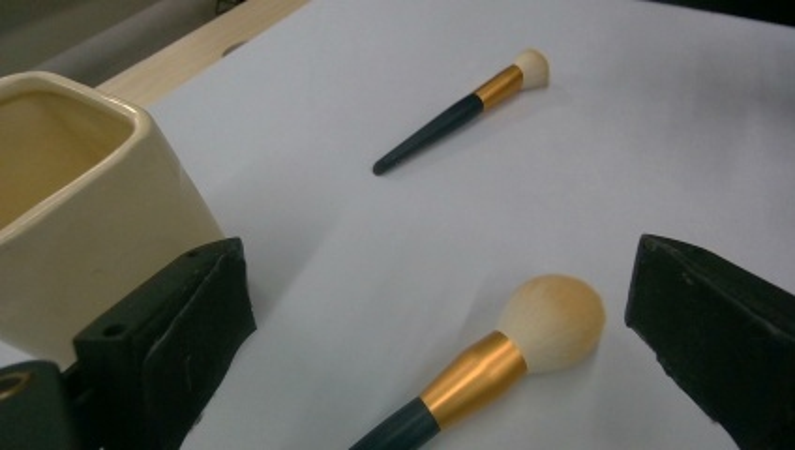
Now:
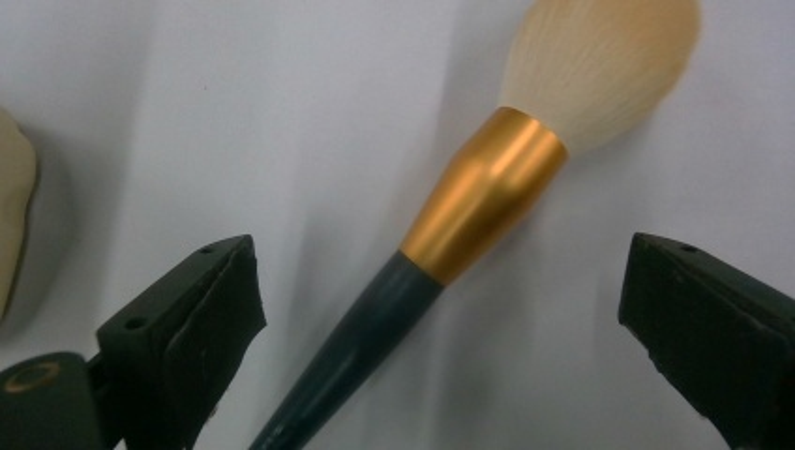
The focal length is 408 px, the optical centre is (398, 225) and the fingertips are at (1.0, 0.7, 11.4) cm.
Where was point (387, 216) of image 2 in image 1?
[414, 381]
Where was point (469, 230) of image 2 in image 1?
[462, 396]
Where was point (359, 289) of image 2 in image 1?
[383, 418]
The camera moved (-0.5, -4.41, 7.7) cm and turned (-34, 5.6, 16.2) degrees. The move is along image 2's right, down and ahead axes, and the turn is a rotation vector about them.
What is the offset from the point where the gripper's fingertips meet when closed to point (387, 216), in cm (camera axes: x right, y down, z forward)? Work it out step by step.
Same point in image 1: (414, 381)
Lens distortion: small
With the camera's turn undone = (414, 381) rotated by (34, -5.6, -16.2) degrees = (381, 129)
Disparity in y = 129 − 216 = -87 px
Pixels from centre = 129 − 225 = -96 px
Depth = (focal length × move down − pixels from centre × move ahead) ÷ disparity = (408 × (-4.41) − (-96) × 7.7) ÷ (-87) = (-1799.28 − (-739.2)) ÷ (-87) = -1060.08 ÷ (-87) = 12.2 cm
Right of the camera = (x − centre x) × depth ÷ focal length = (387 − 398) × 12.2 ÷ 408 = -0.3 cm
Down from the camera = (y − centre y) × depth ÷ focal length = (216 − 225) × 12.2 ÷ 408 = -0.3 cm
Offset = (right, down, depth) − fingertips = (-0.3, -0.3, 12.2) − (1.0, 0.7, 11.4) = (-1.3, -1.0, 0.8) cm
Is that point where the fingertips would close? maybe
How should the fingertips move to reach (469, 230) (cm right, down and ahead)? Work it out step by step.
Same point in image 1: (462, 396)
Lens distortion: small
With the camera's turn undone = (462, 396) rotated by (34, -5.6, -16.2) degrees = (427, 129)
Disparity in y = 129 − 230 = -101 px
Pixels from centre = 129 − 225 = -96 px
Depth = (focal length × move down − pixels from centre × move ahead) ÷ disparity = (408 × (-4.41) − (-96) × 7.7) ÷ (-101) = (-1799.28 − (-739.2)) ÷ (-101) = -1060.08 ÷ (-101) = 10.5 cm
Right of the camera = (x − centre x) × depth ÷ focal length = (469 − 398) × 10.5 ÷ 408 = 1.8 cm
Down from the camera = (y − centre y) × depth ÷ focal length = (230 − 225) × 10.5 ÷ 408 = 0.1 cm
Offset = (right, down, depth) − fingertips = (1.8, 0.1, 10.5) − (1.0, 0.7, 11.4) = (0.8, -0.6, -0.9) cm
Is that point where the fingertips would close? yes
